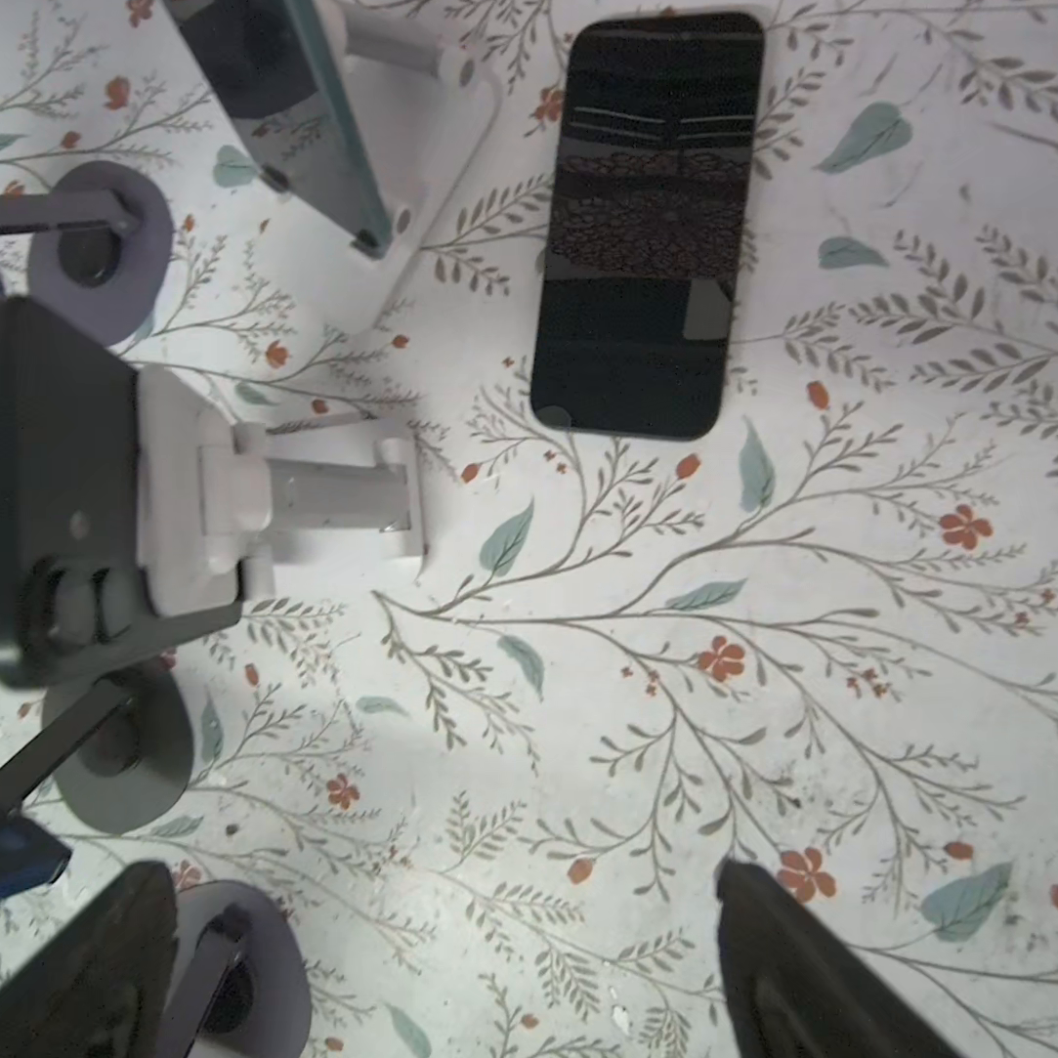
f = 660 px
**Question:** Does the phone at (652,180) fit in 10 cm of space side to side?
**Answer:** Yes

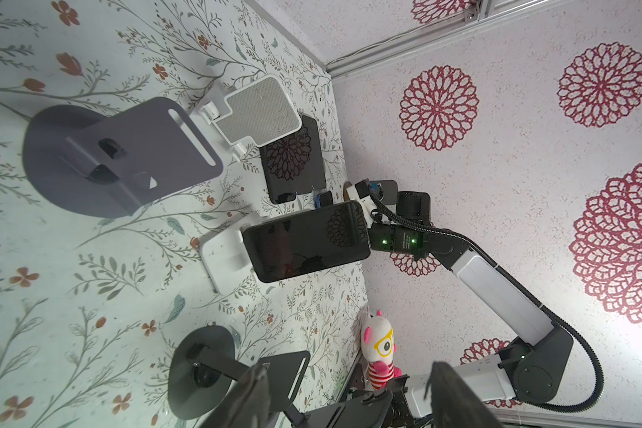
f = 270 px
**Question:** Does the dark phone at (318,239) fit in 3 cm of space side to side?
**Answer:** No

